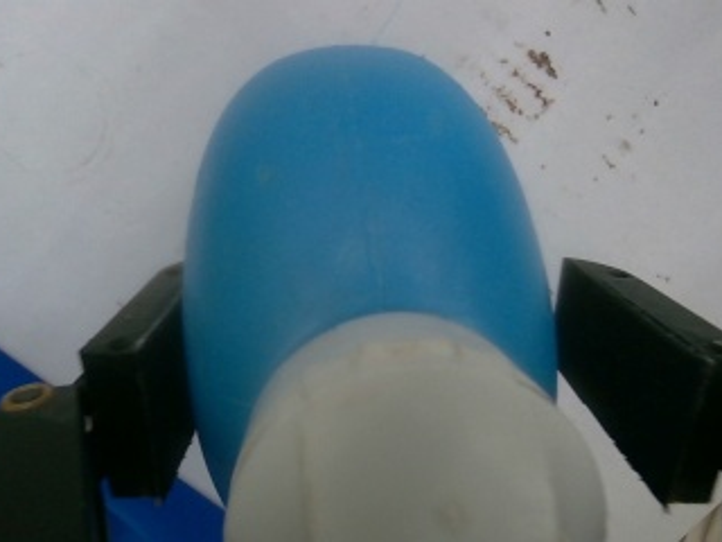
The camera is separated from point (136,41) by 7.8 in.
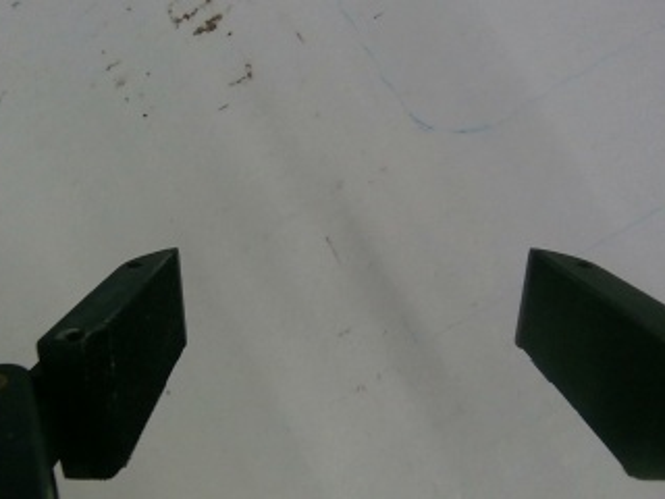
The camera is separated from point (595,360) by 3.2 in.
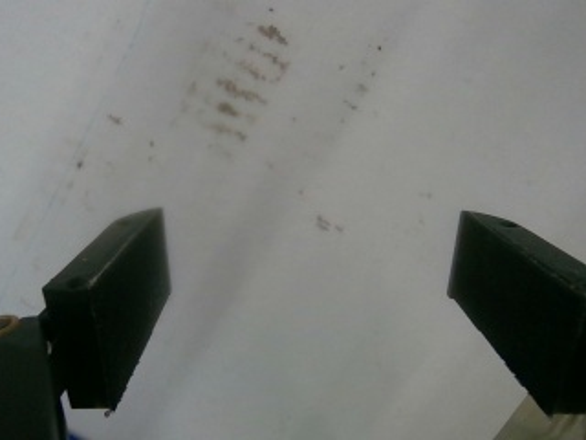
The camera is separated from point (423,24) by 8.3 in.
